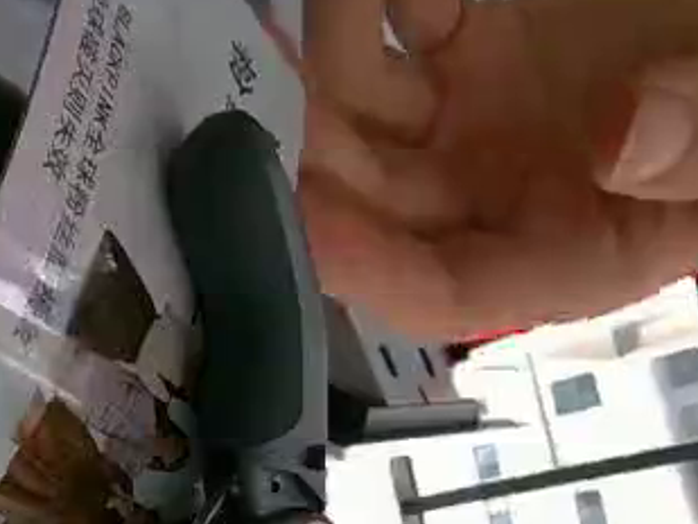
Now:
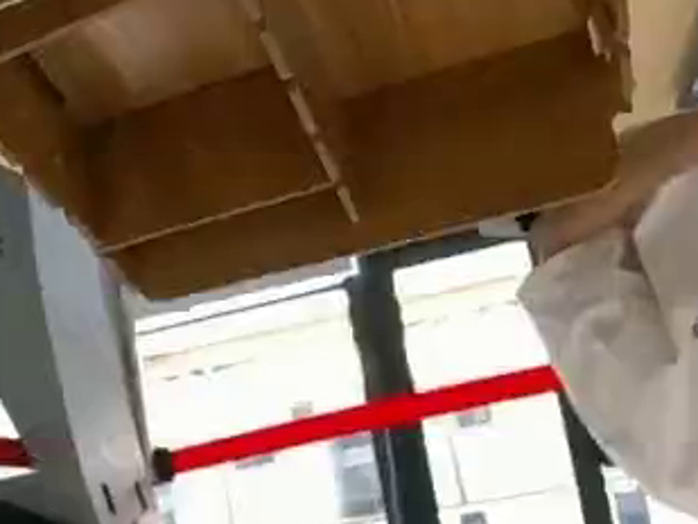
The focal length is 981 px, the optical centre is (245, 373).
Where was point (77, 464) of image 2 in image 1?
[351, 336]
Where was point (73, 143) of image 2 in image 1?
out of view
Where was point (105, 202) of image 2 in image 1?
out of view
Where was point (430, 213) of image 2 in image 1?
out of view
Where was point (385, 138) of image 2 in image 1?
out of view
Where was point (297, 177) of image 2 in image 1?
out of view
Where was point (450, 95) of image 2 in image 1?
out of view
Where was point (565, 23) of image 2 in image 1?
out of view
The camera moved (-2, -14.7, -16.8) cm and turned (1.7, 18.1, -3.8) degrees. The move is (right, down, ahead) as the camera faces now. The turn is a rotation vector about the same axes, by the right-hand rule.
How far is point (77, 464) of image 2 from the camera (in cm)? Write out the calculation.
In image 1: (351, 336)
Lens distortion: small
Corrected for the turn = (351, 336) rotated by (-1.7, -18.1, 3.8) degrees = (39, 362)
Shift in y = 362 - 464 = -102 px
Pixels from centre = 362 - 373 = -11 px
Depth = (focal length * move down - pixels from centre * move ahead) / shift = (981 * (-14.7) - (-11) * (-16.8)) / (-102) = (-14420.7 - 184.8) / (-102) = -14605.5 / (-102) = 143.2 cm
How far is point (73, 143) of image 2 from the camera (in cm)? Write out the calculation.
In image 1: out of view, so can't triangulate
Depth ≈ 37.9 cm
